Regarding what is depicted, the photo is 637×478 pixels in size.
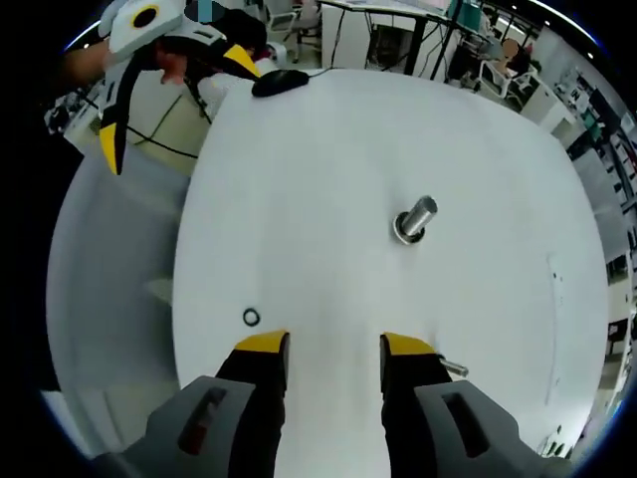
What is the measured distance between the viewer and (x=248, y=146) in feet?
0.86

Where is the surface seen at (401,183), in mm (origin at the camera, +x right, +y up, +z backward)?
(93, 75, -243)

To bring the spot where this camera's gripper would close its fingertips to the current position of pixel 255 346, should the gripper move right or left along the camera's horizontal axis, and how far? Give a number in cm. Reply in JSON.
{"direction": "left", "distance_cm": 3.8}

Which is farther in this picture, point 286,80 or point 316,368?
point 286,80

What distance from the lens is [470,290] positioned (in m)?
0.20

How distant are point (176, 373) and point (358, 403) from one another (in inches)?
8.62

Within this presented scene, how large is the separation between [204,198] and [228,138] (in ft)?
0.35

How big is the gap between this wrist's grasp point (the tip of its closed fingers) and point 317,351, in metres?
0.07

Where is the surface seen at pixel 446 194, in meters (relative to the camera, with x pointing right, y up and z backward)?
(0.157, 0.065, -0.240)

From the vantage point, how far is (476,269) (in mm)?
209

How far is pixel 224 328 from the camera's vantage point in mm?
190

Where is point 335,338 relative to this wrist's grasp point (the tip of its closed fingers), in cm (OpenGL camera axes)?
(0.5, -2.8, -6.4)

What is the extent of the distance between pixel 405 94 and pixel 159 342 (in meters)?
0.56

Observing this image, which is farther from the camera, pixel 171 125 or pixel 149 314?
pixel 171 125

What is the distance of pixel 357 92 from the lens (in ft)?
1.01

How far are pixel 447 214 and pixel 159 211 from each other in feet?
1.21

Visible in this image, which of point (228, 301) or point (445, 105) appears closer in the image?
point (228, 301)

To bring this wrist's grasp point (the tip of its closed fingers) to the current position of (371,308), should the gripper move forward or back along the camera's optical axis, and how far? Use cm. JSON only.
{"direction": "forward", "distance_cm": 7.2}

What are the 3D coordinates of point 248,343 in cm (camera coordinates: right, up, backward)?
(-3.8, -4.8, -9.0)

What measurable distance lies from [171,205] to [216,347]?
192 mm

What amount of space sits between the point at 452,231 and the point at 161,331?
37.7 centimetres

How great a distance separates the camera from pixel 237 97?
1.019 feet

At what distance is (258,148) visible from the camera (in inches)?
10.28

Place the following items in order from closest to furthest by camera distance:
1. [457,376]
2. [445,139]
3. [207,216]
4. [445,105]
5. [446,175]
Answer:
[457,376] → [207,216] → [446,175] → [445,139] → [445,105]

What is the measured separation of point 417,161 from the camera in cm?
25.5

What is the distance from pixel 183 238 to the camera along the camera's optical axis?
220 mm

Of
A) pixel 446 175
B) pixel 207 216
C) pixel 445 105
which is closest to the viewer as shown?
pixel 207 216
